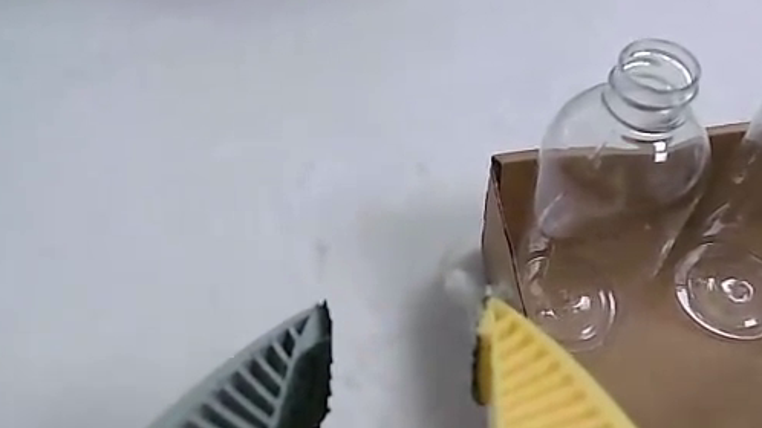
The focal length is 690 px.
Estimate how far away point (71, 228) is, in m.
0.283
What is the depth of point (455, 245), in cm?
27.2
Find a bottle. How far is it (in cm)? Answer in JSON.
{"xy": [623, 158], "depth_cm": 17.1}
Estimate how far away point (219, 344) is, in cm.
24.8
